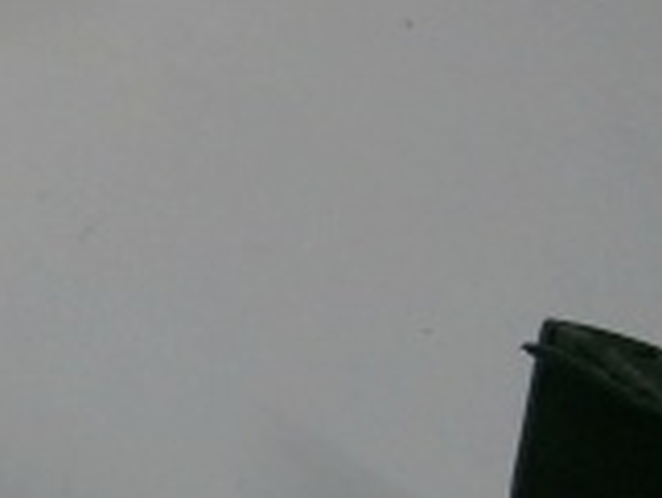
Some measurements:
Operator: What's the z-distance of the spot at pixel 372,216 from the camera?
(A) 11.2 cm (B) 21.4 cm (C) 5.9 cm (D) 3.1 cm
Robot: B
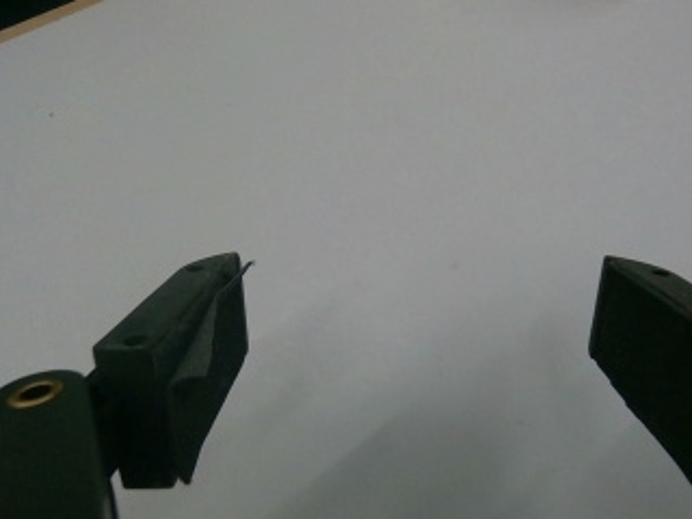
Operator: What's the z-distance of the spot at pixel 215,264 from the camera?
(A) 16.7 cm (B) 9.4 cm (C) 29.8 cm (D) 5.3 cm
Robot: B
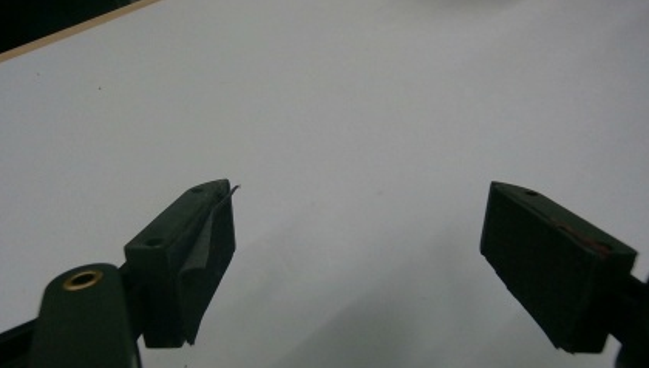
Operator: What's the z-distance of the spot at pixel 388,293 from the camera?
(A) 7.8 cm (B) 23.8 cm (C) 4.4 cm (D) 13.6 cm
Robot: D
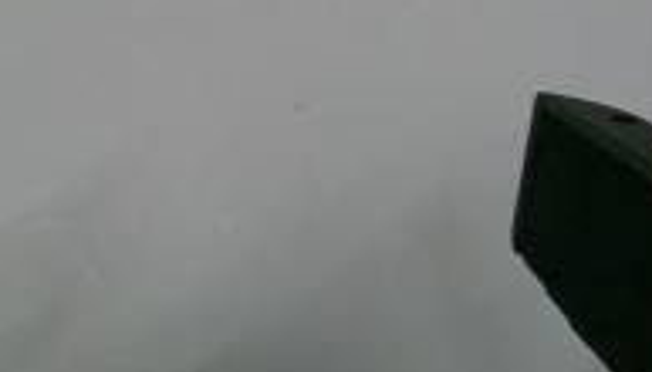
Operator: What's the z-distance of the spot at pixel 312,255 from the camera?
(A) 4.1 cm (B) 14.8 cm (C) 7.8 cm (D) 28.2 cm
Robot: B
